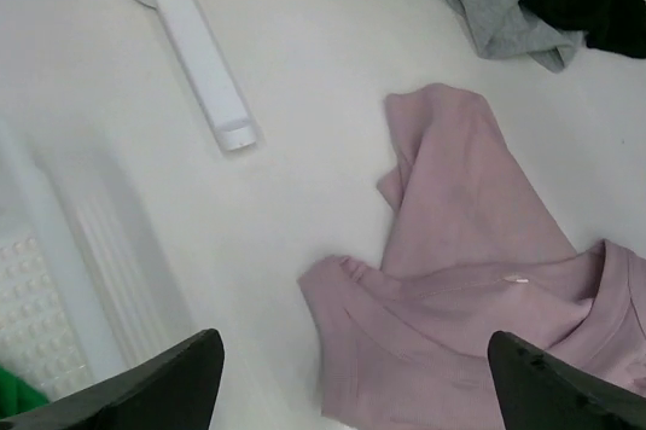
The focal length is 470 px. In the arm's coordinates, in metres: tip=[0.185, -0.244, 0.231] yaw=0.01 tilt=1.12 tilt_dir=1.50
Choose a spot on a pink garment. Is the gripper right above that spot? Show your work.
Pink garment: pixel (479, 262)
Where the gripper would land: (317, 380)
Gap right in the image ~ 0.131 m
Gap up in the image ~ 0.099 m
Image right, in the arm's axes = (cos(yaw), sin(yaw)) = (cos(0.01), sin(0.01)) = (1.000, 0.010)
Image up, in the arm's axes = (-sin(yaw), cos(yaw)) = (-0.010, 1.000)
Move = gap right * image right + gap up * image up = 0.131 * (1.000, 0.010) + 0.099 * (-0.010, 1.000) = (0.130, 0.100) m
Goal = tip + move = (0.185, -0.244) + (0.130, 0.100) = (0.315, -0.144) m
Distance to move = sqrt(0.130**2 + 0.100**2) = 0.164 m
Lined up (within 0.02 m)? 0.164 >= 0.02, so no
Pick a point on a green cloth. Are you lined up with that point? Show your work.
Green cloth: pixel (5, 396)
Where the gripper would land: (317, 380)
Gap right in the image ~ -0.205 m
Gap up in the image ~ -0.015 m
Image right, in the arm's axes = (cos(yaw), sin(yaw)) = (cos(0.01), sin(0.01)) = (1.000, 0.010)
Image up, in the arm's axes = (-sin(yaw), cos(yaw)) = (-0.010, 1.000)
Move = gap right * image right + gap up * image up = -0.205 * (1.000, 0.010) + (-0.015) * (-0.010, 1.000) = (-0.205, -0.017) m
Goal = tip + move = (0.185, -0.244) + (-0.205, -0.017) = (-0.020, -0.261) m
Distance to move = sqrt((-0.205)**2 + (-0.017)**2) = 0.206 m
Lined up (within 0.02 m)? 0.206 >= 0.02, so no
